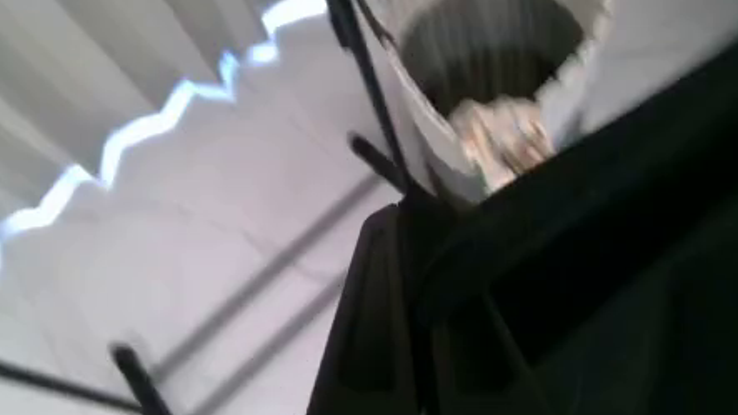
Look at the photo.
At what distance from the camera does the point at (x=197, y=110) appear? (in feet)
4.9 feet

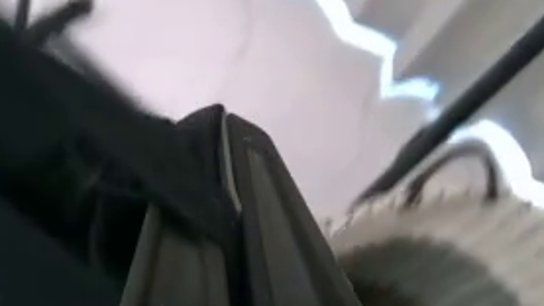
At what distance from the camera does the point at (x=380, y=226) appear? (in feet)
2.9 feet

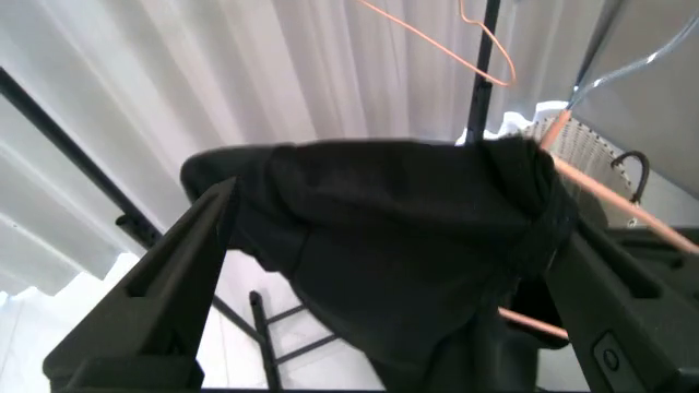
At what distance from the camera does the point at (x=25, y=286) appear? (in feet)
4.6 feet

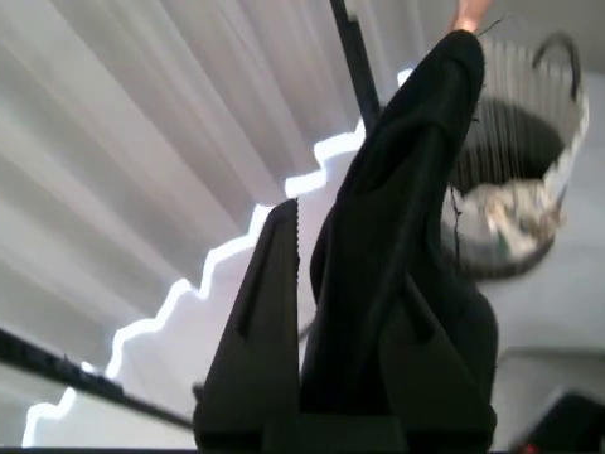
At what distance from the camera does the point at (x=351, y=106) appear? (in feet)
5.2 feet

